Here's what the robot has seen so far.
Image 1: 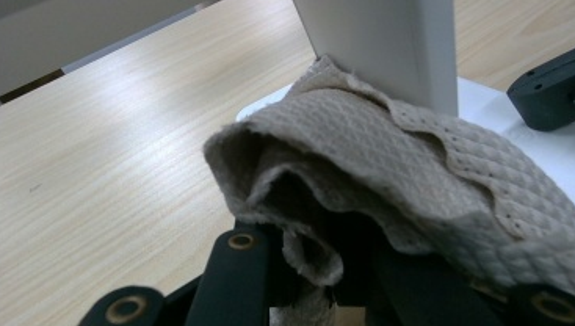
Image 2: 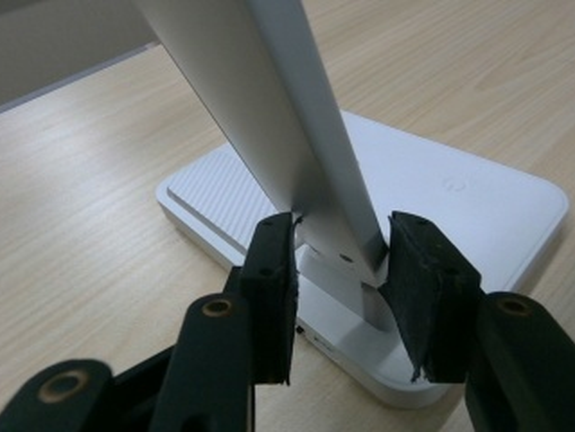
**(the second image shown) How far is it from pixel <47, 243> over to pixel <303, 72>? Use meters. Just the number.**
0.221

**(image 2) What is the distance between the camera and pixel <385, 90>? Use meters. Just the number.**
0.276

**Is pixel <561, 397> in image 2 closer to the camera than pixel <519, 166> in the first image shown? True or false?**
true

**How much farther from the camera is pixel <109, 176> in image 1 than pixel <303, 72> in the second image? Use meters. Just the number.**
0.169

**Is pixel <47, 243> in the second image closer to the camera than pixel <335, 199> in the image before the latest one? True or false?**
false

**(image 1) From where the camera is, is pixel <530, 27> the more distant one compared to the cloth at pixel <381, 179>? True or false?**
true

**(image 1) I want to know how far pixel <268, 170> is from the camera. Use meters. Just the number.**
0.074

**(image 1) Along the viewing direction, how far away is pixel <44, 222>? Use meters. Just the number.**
0.211

